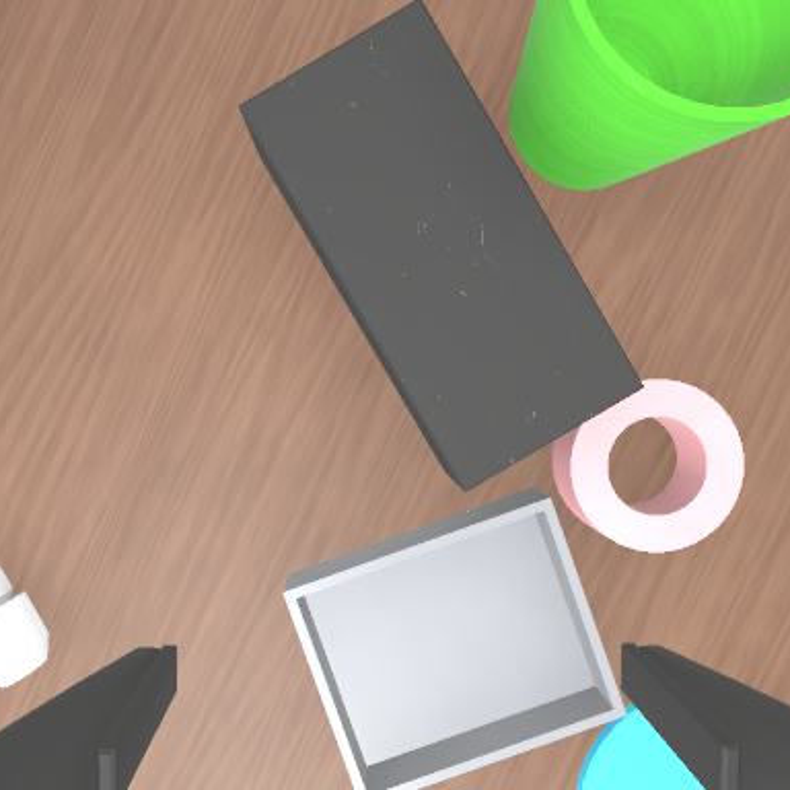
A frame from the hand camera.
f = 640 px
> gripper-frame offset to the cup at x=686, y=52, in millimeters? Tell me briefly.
Approximately 97 mm right, 150 mm up and 91 mm forward.
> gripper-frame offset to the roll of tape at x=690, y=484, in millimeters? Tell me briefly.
Approximately 105 mm right, 14 mm up and 97 mm forward.
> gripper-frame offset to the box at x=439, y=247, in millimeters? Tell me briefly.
Approximately 17 mm right, 86 mm up and 70 mm forward.
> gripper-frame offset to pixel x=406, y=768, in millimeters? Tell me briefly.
Approximately 11 mm right, 82 mm down and 96 mm forward.
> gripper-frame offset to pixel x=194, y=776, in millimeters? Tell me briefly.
Approximately 63 mm left, 93 mm down and 108 mm forward.
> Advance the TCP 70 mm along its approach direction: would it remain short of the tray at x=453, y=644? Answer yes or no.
Yes.
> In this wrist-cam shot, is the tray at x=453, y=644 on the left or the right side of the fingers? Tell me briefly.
Easy: right.
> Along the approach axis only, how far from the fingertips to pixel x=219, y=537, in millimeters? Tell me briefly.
Something like 110 mm.
